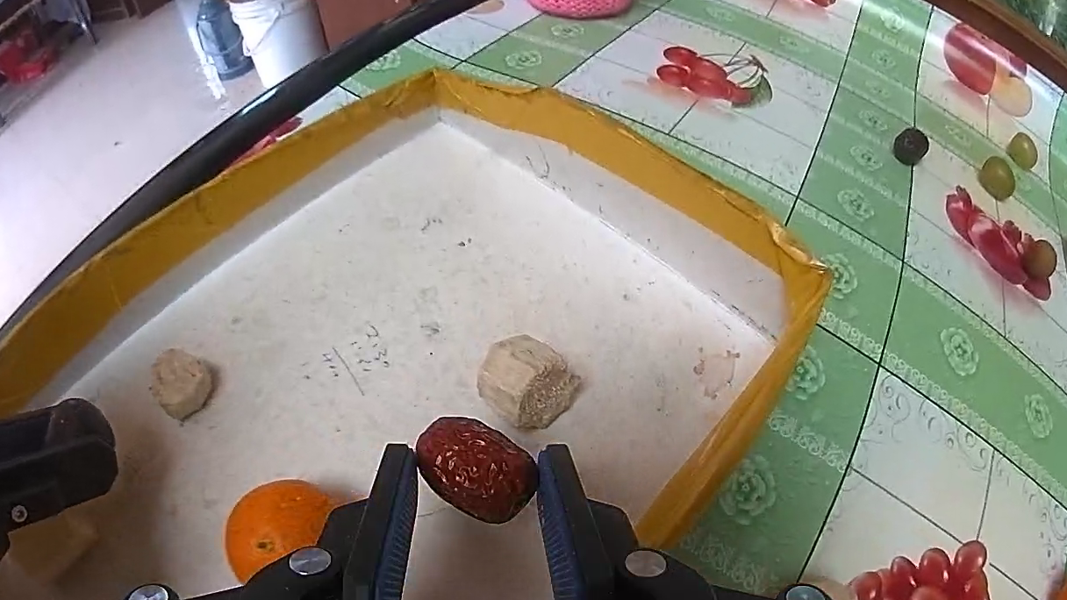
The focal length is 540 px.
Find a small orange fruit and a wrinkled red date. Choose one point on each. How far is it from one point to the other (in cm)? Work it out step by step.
Small orange fruit: at (281, 517), depth ≈ 12.1 cm
Wrinkled red date: at (471, 465), depth ≈ 11.5 cm
Gap across the image ≈ 5.0 cm
Depth gap = 12.1 − 11.5 = 0.6 cm
Straight-line distance = √(gap across the image² + depth gap²) = √(5.0² + 0.6²) = 5.0 cm
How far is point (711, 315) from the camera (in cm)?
17.2
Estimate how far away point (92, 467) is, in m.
0.127
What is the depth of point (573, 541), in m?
0.084
